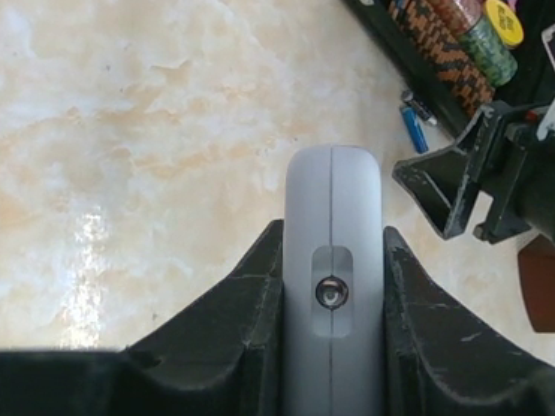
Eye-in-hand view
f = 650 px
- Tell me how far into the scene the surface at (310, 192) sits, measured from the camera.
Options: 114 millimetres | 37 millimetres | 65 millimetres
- 114 millimetres
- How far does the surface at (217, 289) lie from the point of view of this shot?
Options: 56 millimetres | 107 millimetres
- 107 millimetres
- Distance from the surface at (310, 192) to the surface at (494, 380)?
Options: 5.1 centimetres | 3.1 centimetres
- 5.1 centimetres
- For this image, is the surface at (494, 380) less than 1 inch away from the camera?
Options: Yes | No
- No
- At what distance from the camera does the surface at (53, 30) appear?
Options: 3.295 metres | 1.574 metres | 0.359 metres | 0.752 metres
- 0.359 metres
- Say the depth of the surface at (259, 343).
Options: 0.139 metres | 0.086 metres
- 0.086 metres
